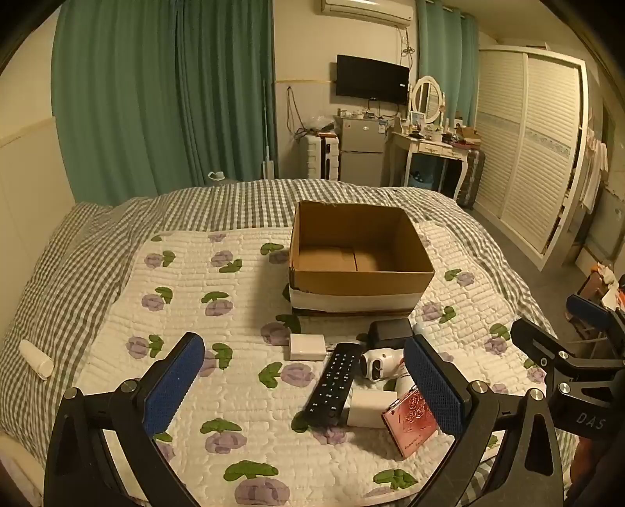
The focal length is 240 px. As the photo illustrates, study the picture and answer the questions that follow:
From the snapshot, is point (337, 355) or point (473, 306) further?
point (473, 306)

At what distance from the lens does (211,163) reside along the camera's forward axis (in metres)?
2.19

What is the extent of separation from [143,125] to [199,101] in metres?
0.84

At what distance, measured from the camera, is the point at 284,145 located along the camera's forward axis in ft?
7.09

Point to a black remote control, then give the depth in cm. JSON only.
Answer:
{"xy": [334, 382], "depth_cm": 27.8}

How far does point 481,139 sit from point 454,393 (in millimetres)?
3059

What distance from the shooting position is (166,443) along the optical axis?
0.20 metres

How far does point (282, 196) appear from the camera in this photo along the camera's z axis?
25.65 inches

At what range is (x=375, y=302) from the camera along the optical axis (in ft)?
1.18

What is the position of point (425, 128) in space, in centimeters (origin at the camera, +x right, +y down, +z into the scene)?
(121.6, -137.2, 186.0)

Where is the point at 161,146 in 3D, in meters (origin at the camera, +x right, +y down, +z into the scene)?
(-1.131, -0.967, 1.497)

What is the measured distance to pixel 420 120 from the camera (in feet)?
6.17

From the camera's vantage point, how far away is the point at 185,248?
0.50 metres

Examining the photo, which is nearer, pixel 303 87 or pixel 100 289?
pixel 100 289

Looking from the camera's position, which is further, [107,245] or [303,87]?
[303,87]

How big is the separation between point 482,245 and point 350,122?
1678 millimetres

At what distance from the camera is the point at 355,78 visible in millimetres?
1681

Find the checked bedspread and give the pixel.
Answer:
(70, 273)

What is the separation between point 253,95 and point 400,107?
146.8 centimetres

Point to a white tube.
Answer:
(36, 358)
